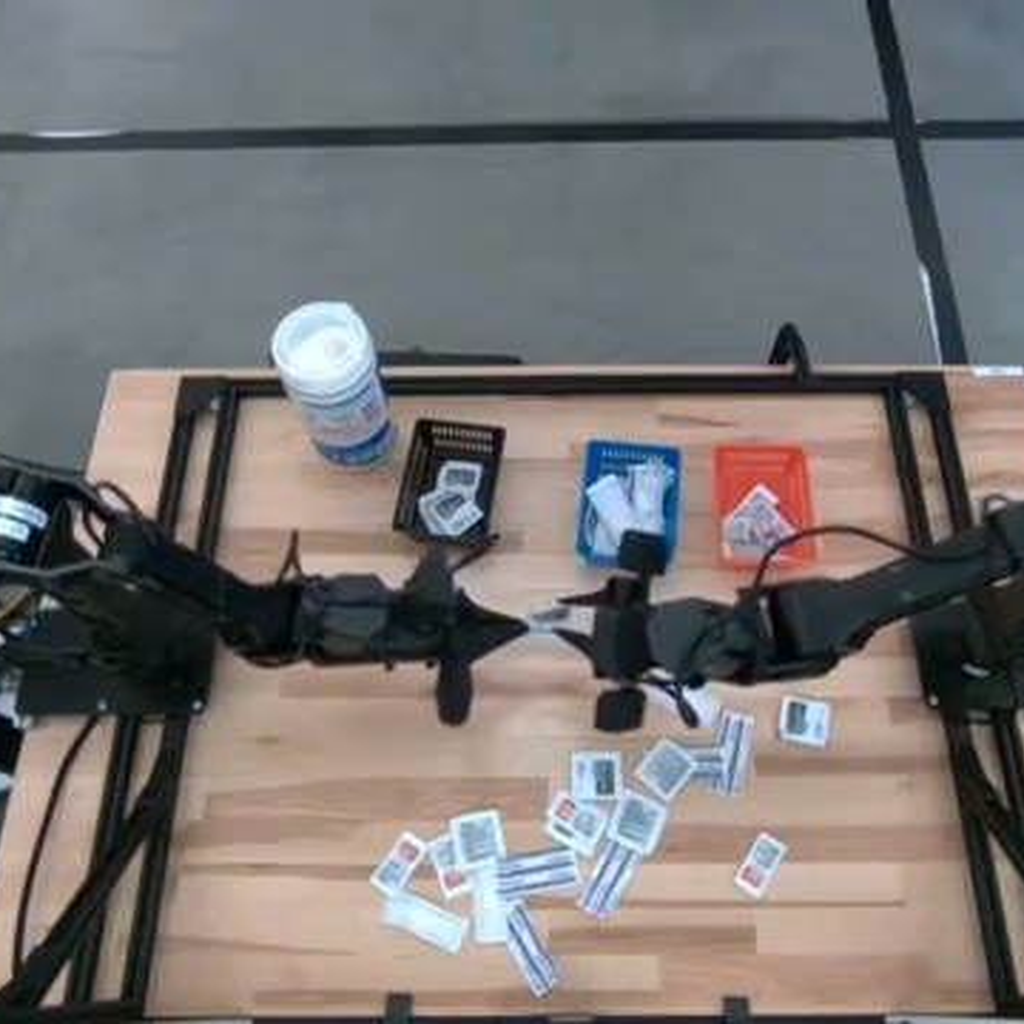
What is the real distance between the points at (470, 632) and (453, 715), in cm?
7.8
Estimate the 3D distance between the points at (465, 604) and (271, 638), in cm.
18.0
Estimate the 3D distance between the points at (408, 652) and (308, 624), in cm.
11.6
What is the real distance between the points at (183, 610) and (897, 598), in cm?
59.8
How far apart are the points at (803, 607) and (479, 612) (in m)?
0.30
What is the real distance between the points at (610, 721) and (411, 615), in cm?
20.7
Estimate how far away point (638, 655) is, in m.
0.80
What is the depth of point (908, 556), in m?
0.72
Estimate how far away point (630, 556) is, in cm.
84.1
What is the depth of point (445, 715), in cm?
81.5
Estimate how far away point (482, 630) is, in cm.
86.4
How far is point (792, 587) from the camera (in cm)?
77.3
